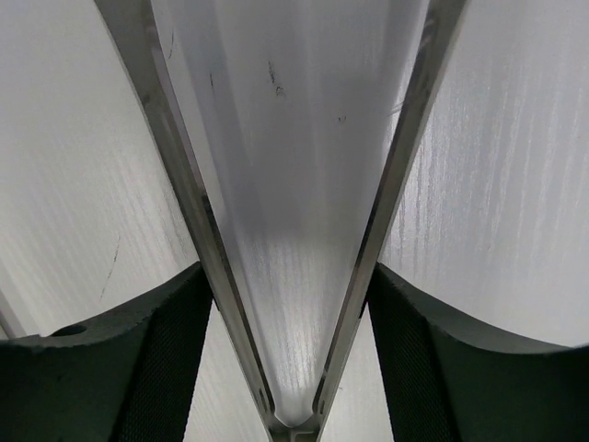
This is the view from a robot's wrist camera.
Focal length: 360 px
(1) Quick sanity check: the point at (x=331, y=252) more than 70 mm out from the camera? Write 1 for yes and 0 for no.
Solution: 1
(2) How much distance separates the camera from the point at (x=519, y=260), in millimeters? Just the number.
Solution: 146
(3) Estimate how far from the lens the point at (x=7, y=98) is. Use millimeters. Just the number.
Solution: 121
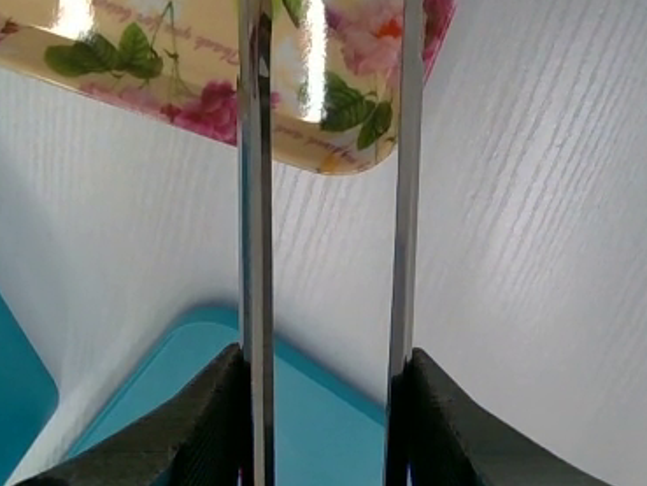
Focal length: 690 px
(4) Quick sanity check: the point at (x=433, y=251) more than 130 mm out from the camera? Write 1 for yes and 0 for no.
Solution: 1
(5) How much distance separates the camera from the point at (x=497, y=311), in millimeters? Just the number.
Solution: 256
(6) Estimate how far from the lens the point at (x=49, y=292) is. Use millimeters. Just the number.
Solution: 278
